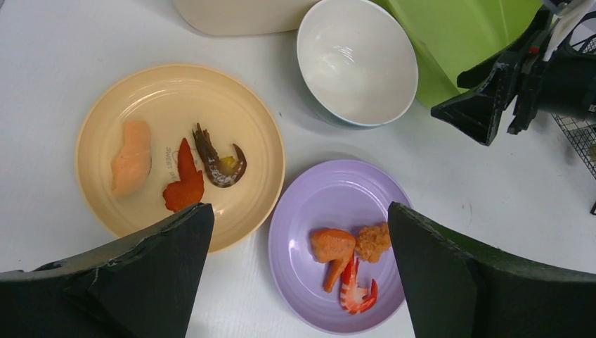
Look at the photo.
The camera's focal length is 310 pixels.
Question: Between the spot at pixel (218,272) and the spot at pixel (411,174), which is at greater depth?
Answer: The spot at pixel (411,174).

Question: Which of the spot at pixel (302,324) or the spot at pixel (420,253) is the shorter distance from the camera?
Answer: The spot at pixel (420,253).

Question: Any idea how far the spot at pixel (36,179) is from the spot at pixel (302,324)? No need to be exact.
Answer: 0.31 meters.

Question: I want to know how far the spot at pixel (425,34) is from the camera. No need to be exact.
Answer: 0.48 meters.

